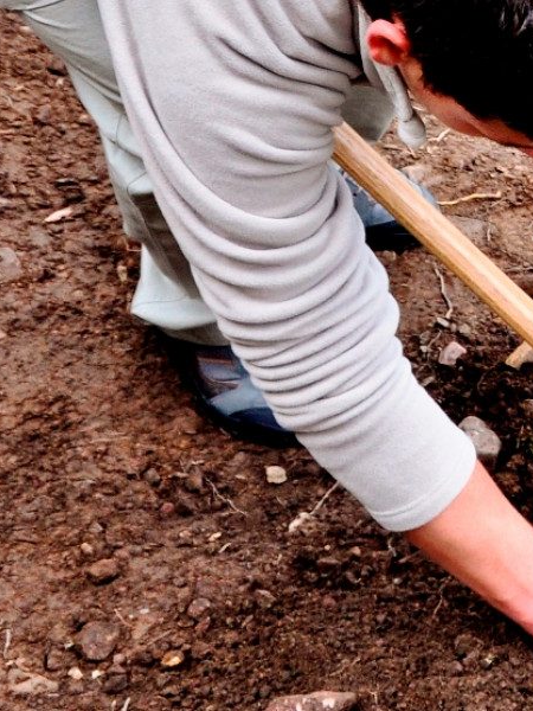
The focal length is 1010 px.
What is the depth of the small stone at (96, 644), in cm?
181.9
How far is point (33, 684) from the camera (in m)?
1.751
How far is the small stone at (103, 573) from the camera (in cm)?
193.3
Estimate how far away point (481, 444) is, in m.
2.119
